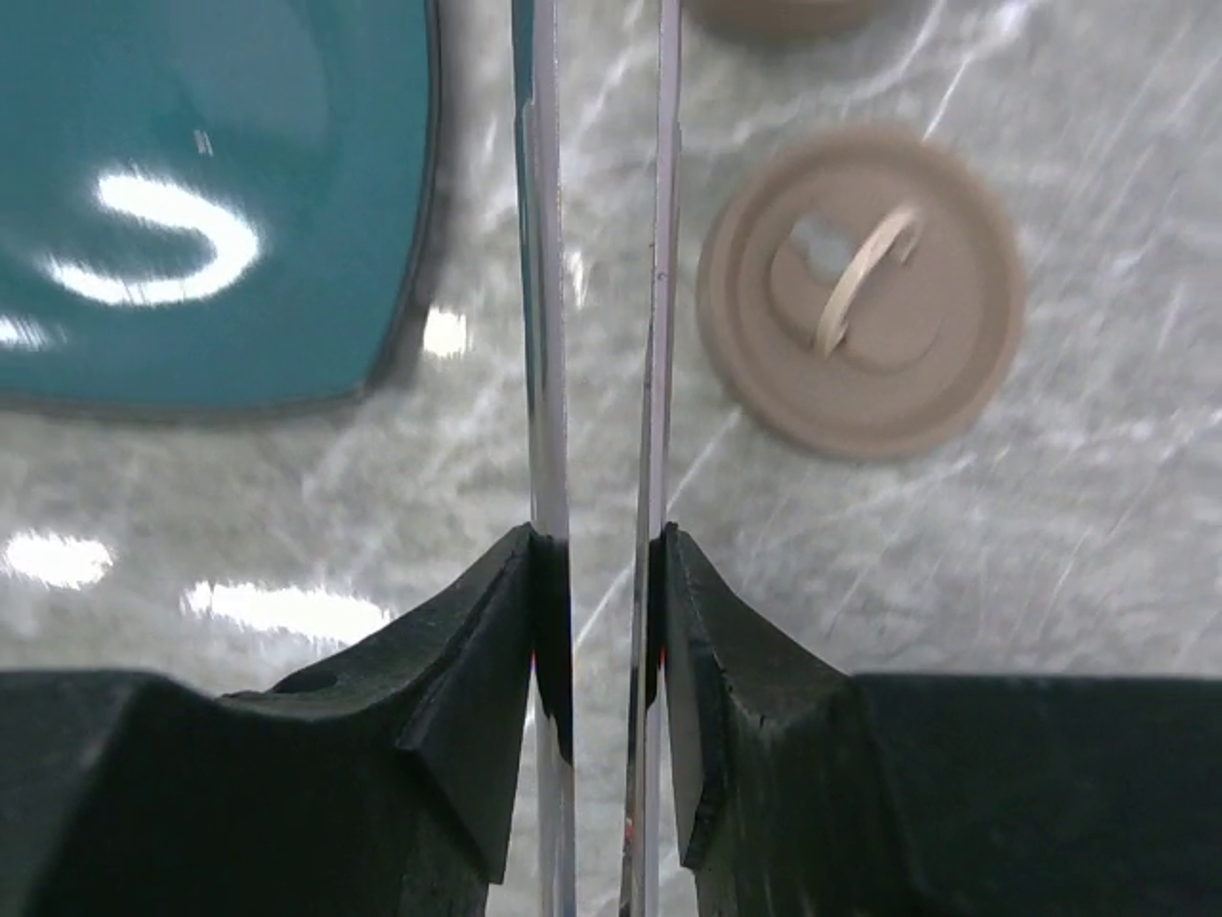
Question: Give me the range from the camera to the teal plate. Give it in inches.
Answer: 9.3

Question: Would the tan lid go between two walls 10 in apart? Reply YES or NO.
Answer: YES

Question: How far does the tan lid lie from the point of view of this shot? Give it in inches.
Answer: 10.2

